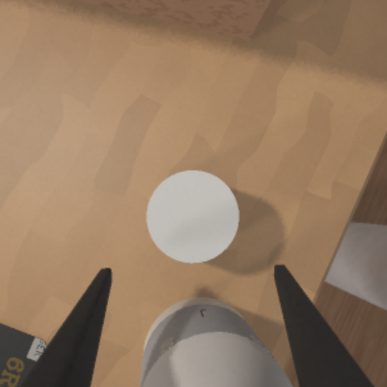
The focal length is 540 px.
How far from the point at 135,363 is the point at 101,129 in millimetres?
92

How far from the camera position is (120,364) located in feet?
0.693

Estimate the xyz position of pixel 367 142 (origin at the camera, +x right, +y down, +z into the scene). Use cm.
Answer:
(7.1, -2.1, 21.9)

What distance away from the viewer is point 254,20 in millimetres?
193

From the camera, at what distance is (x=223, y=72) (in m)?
0.216

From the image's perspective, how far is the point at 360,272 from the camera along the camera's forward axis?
0.557 metres

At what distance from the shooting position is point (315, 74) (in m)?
0.219

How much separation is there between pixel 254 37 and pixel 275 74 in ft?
0.056

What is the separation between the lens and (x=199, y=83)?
8.48 inches

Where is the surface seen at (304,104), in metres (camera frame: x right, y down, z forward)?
(0.045, -0.036, 0.218)

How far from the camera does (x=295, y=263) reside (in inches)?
8.52

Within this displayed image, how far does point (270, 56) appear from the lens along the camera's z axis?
0.218 meters

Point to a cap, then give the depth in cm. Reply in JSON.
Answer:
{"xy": [192, 217], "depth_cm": 18.2}

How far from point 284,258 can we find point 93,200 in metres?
0.079

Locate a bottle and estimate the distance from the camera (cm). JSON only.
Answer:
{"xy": [212, 375], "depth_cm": 13.4}

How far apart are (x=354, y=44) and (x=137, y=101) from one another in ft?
0.303
